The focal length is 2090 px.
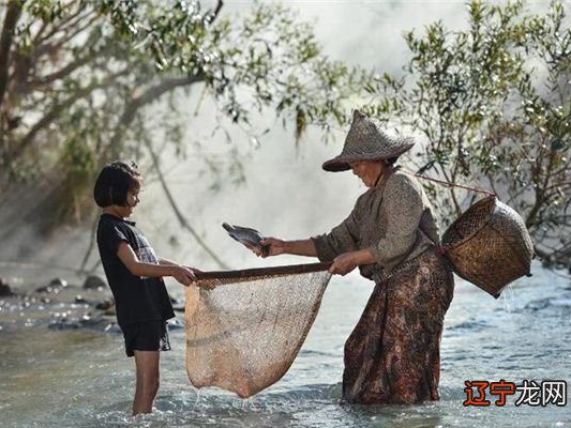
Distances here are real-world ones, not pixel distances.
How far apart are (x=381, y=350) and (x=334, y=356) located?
15.4 feet

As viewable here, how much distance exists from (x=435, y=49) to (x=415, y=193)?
19.8 ft

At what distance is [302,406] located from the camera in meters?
11.6

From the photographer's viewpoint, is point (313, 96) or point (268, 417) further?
point (313, 96)

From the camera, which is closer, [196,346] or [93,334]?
[196,346]

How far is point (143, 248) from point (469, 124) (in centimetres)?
691

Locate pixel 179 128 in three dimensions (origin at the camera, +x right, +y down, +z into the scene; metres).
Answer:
(-1.61, -1.29, 31.81)

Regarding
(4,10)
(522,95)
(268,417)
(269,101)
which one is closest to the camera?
(268,417)

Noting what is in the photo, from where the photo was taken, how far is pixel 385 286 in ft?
36.1

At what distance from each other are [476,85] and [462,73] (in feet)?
0.49

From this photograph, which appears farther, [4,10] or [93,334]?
[4,10]

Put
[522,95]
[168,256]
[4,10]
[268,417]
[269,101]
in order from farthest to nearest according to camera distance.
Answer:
[168,256] → [4,10] → [269,101] → [522,95] → [268,417]

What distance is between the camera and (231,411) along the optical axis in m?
11.6

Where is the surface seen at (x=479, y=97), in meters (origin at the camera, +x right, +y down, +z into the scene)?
(1.58, -0.95, 17.04)

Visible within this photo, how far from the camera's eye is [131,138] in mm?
30585

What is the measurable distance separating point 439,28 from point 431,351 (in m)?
5.90

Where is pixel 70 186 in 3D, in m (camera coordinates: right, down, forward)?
(-3.25, -0.41, 31.60)

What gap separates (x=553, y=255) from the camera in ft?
63.6

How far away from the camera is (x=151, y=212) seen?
109ft

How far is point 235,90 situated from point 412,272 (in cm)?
1118

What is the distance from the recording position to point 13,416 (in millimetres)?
11857

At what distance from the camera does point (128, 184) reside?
10.4 metres

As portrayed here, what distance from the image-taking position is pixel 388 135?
1101 cm
